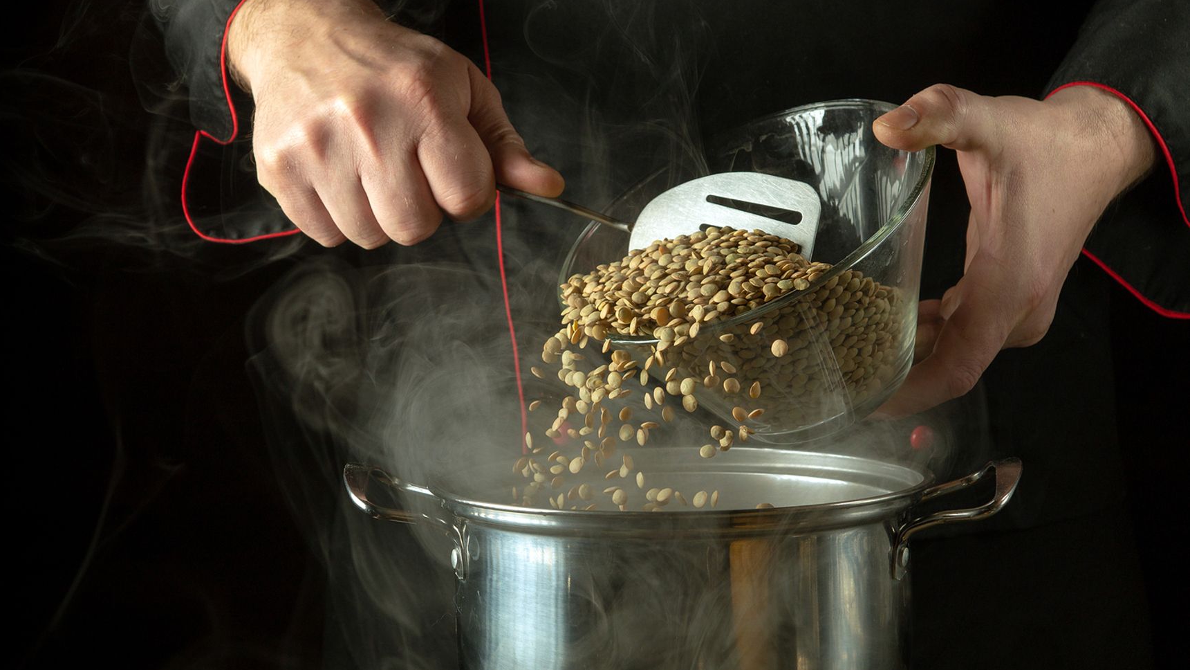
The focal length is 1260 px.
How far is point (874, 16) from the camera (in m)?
0.694
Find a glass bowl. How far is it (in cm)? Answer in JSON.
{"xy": [832, 301], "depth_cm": 50.2}
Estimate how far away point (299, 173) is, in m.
0.553
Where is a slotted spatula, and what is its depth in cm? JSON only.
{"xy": [716, 211], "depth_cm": 59.2}
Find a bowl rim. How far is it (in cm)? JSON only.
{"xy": [828, 275], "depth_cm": 48.8}
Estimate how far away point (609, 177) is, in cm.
71.2
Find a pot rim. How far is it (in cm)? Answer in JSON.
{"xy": [716, 515], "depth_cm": 44.5}
